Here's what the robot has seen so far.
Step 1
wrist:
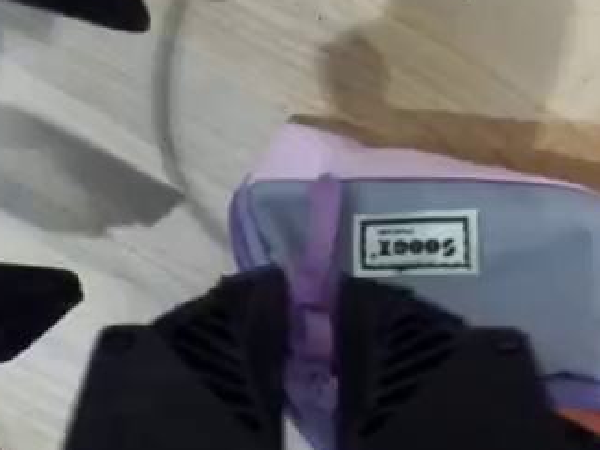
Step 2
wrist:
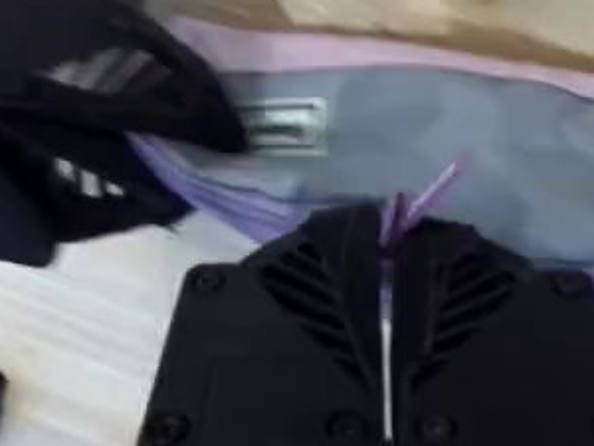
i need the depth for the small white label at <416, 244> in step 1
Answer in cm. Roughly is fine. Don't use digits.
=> twenty-two centimetres
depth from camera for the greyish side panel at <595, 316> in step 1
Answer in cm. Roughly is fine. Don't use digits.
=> twenty-one centimetres
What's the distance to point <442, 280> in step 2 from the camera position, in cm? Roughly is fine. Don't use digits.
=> fifteen centimetres
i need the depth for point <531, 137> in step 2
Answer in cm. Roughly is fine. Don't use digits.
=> twenty-three centimetres
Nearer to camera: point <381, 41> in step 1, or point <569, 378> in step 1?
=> point <569, 378> in step 1
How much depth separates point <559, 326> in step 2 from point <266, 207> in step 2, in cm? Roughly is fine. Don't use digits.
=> ten centimetres
